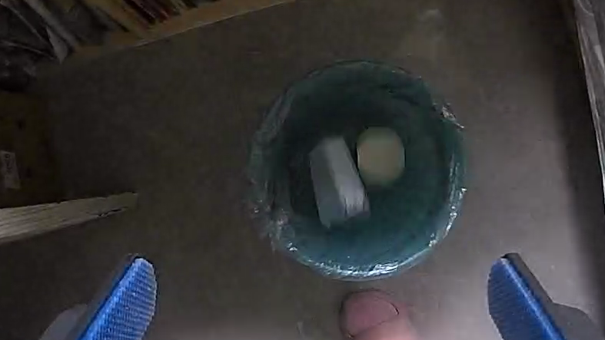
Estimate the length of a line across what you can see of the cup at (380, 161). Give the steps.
Physical span ≈ 9.0 cm
Edge pixels: (380, 127), (380, 187)
Apparent span = 187 − 127 = 60 px
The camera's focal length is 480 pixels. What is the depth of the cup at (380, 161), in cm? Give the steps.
Depth = focal length × physical span ÷ apparent span = 480 × 9.0 ÷ 60 = 72.0 cm
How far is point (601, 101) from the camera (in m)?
0.620
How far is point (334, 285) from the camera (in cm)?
77.8
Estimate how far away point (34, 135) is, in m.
0.708
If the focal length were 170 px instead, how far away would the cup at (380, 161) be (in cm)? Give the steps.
Depth = focal length × physical span ÷ apparent span = 170 × 9.0 ÷ 60 = 25.5 cm
